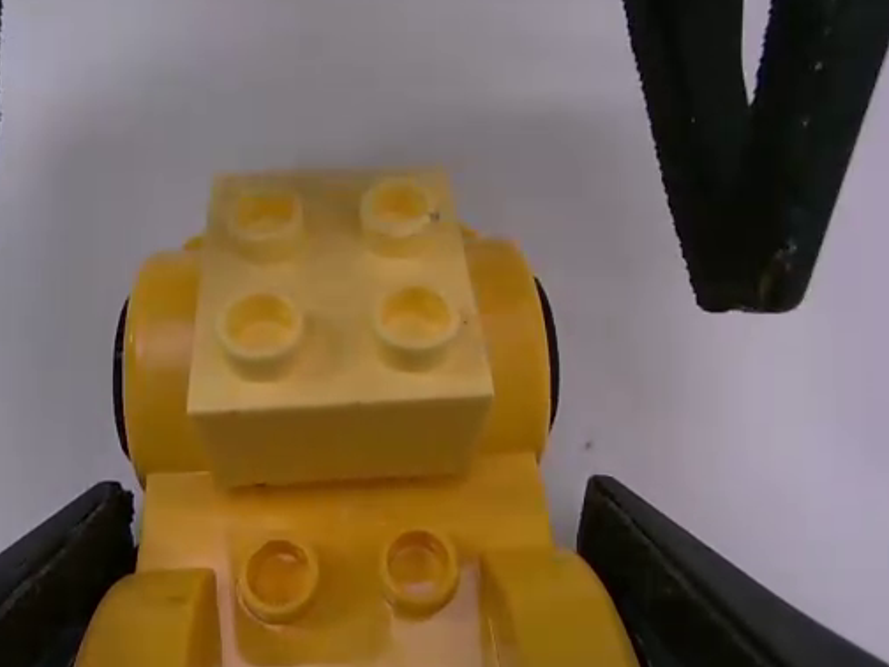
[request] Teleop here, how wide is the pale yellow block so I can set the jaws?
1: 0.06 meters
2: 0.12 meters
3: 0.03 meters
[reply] 3
